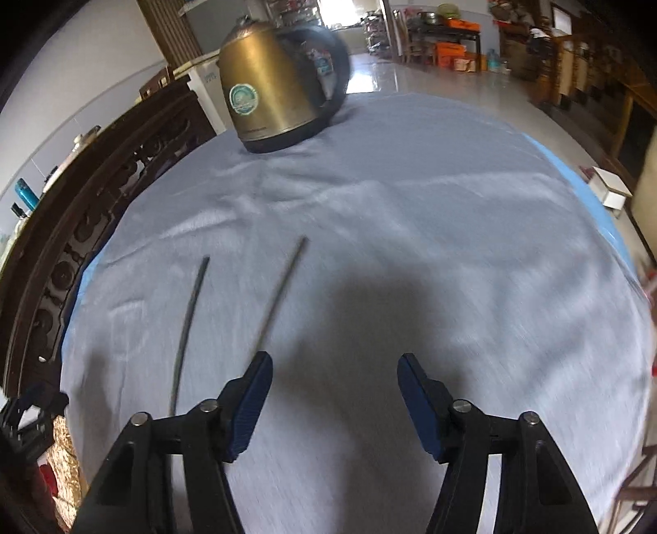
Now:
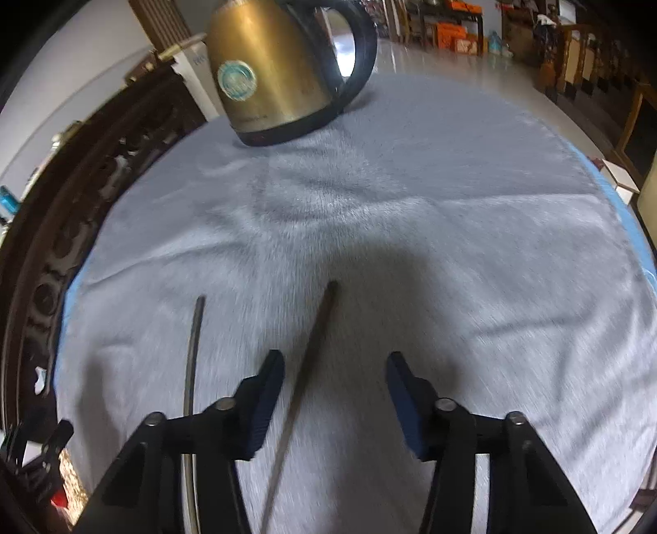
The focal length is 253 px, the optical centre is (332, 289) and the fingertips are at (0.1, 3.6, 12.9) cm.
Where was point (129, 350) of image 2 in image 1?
[139, 303]
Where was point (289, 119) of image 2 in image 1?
[283, 130]
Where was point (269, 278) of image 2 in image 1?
[260, 239]
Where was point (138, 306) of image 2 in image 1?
[150, 272]
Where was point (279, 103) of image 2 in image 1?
[276, 117]
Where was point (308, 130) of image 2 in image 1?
[300, 139]
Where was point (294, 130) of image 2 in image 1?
[288, 139]
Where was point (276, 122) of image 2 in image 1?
[274, 132]
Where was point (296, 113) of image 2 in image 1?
[289, 125]
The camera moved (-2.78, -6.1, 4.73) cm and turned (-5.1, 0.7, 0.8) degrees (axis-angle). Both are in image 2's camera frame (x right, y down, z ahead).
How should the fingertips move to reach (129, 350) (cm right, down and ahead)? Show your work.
Match in image 1: (139, 303)
Lens distortion: too large to triangulate
Depth: about 19.1 cm
Right of the camera: about -20.9 cm
Down from the camera: about 6.2 cm
From the fingertips = (right, down, depth) - fingertips = (-20.9, 6.2, 19.1) - (0.1, 3.6, 12.9) = (-21.0, 2.6, 6.2) cm
Is that point where the fingertips would close? no
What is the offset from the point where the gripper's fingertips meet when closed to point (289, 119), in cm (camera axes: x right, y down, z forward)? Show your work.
Match in image 1: (283, 130)
Lens distortion: too large to triangulate
Depth: about 23.7 cm
Right of the camera: about -5.0 cm
Down from the camera: about -19.4 cm
From the fingertips = (right, down, depth) - fingertips = (-5.0, -19.4, 23.7) - (0.1, 3.6, 12.9) = (-5.1, -23.0, 10.8) cm
Is that point where the fingertips would close? no
